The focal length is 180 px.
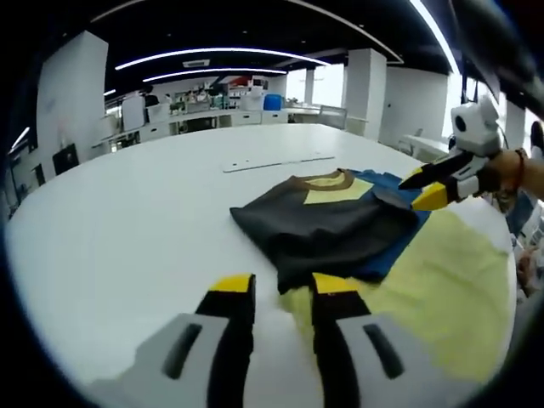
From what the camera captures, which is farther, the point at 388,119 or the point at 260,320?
the point at 388,119

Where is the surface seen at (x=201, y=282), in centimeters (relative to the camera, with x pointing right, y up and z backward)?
(-7.1, -7.4, -14.0)

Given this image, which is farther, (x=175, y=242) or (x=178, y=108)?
(x=178, y=108)

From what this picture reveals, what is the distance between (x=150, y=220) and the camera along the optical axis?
0.21 metres

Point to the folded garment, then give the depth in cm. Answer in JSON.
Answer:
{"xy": [339, 225], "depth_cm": 20.9}

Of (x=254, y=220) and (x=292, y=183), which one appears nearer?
(x=254, y=220)

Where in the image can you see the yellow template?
(442, 289)

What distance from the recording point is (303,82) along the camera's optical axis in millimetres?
5687

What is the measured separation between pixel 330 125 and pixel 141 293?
2.80 m

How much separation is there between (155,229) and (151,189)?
0.14 meters

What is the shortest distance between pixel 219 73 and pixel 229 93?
4.320 ft

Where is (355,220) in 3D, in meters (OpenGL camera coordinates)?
(0.098, -0.026, -0.217)

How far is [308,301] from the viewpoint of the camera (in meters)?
0.13

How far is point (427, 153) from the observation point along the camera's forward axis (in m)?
1.68

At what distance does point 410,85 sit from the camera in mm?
3064

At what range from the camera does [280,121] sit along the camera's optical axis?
231.9 cm

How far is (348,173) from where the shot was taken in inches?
13.96

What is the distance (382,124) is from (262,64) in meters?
4.89

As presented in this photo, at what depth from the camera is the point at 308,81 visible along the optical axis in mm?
5522
